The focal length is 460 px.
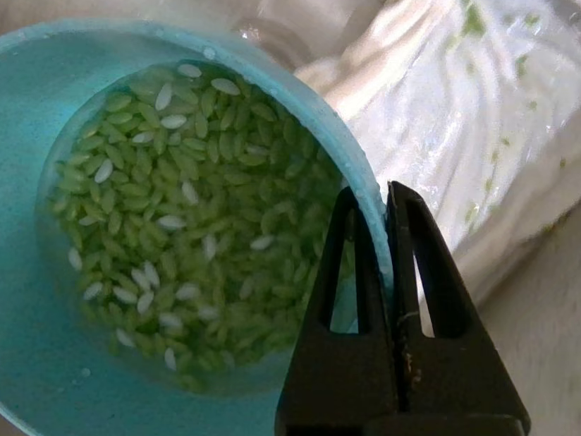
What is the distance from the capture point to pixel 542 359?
0.937 ft

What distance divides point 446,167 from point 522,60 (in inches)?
4.05

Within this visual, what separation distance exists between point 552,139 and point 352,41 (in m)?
0.181

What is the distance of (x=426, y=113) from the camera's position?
1.186 ft

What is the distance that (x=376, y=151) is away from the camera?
0.370 m

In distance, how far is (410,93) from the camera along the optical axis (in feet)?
1.174

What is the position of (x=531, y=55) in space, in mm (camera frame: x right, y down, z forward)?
(193, -130, 344)

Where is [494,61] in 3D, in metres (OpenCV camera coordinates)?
(0.162, -0.124, 0.345)

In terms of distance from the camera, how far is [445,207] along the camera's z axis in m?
0.375

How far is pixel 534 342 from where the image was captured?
0.992 ft

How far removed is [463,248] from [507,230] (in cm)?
4.0

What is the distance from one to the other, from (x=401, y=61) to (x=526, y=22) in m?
0.106

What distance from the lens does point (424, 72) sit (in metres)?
0.351

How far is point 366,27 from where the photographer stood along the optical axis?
355mm

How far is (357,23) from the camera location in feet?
1.172

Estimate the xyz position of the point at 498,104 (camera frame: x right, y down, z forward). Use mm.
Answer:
(168, -92, 351)

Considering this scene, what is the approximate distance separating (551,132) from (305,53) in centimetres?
21.1

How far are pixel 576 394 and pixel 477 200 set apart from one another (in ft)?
0.561
